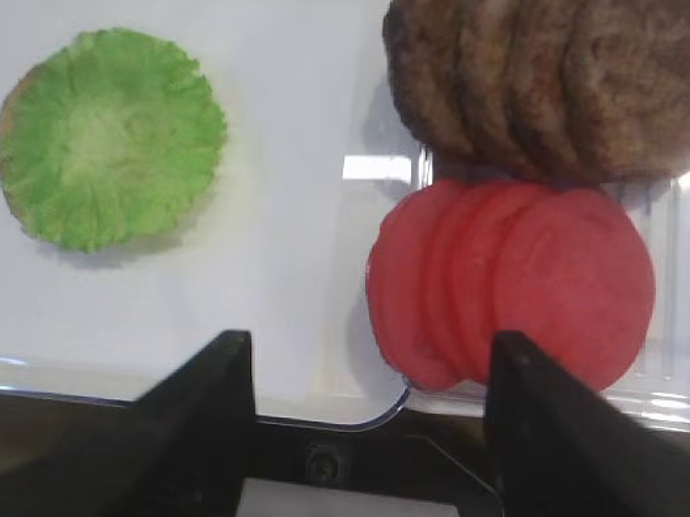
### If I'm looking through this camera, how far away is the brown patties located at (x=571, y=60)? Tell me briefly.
The brown patties located at (x=571, y=60) sits 8.7 inches from the camera.

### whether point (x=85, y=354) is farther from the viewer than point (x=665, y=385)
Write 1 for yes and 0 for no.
1

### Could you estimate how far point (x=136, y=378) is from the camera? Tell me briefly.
Along the camera's viewing axis, point (x=136, y=378) is 12.6 inches out.

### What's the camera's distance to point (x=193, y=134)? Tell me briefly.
The estimated depth of point (x=193, y=134) from the camera is 12.3 inches.

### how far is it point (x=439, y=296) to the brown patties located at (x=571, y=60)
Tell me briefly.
The Euclidean distance from point (x=439, y=296) to the brown patties located at (x=571, y=60) measures 3.8 inches.

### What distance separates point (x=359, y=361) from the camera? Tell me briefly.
From where the picture was taken, point (x=359, y=361) is about 11.6 inches away.

